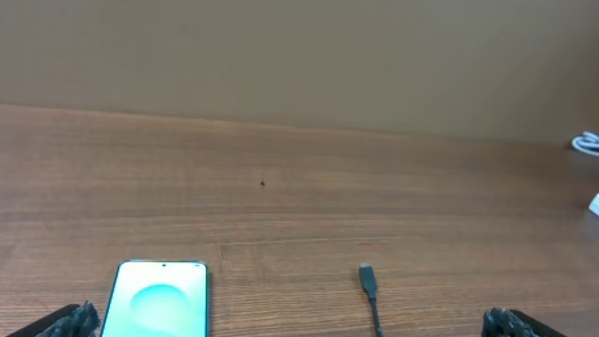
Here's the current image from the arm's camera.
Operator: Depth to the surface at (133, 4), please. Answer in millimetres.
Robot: 522 mm
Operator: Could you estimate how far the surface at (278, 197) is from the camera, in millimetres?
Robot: 471 mm
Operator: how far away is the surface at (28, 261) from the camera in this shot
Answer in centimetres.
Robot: 32 cm
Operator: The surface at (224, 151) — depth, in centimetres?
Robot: 54 cm
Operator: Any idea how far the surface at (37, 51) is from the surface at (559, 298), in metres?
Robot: 0.65 m
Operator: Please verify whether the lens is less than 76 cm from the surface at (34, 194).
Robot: Yes
